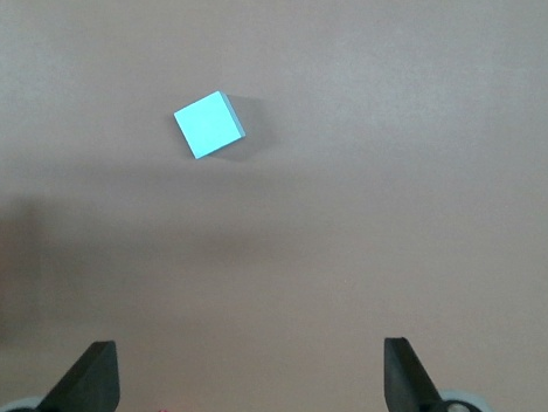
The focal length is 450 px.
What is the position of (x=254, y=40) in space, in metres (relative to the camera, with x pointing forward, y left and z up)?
(0.555, 0.025, 0.207)

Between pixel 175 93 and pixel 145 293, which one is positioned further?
pixel 145 293

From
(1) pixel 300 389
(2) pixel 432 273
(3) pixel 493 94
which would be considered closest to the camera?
(3) pixel 493 94

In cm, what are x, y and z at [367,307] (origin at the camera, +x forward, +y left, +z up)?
(60.7, -12.4, -13.4)

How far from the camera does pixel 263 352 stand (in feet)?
2.056

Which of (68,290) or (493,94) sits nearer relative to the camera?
(493,94)

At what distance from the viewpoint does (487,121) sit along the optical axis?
55.5 centimetres

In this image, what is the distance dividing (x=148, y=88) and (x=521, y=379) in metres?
0.626

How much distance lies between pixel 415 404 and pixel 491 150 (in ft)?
1.699

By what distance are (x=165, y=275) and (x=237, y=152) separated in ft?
0.632

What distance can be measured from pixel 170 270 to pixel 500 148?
1.500ft

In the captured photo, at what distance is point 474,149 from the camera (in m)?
0.562

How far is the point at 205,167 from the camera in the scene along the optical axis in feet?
1.924

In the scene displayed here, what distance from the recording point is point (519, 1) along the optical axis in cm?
52.7

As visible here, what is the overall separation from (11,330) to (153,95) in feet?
1.268

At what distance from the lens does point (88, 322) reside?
634mm

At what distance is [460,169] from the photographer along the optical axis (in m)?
0.567

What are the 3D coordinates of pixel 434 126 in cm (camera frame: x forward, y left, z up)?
(56.0, -20.2, 9.9)

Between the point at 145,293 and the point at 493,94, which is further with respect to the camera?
the point at 145,293

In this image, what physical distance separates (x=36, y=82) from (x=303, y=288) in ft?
1.442

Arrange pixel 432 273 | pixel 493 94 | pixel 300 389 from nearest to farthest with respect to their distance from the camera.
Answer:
pixel 493 94, pixel 432 273, pixel 300 389

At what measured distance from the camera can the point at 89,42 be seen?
0.567 metres

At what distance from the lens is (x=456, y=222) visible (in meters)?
0.580
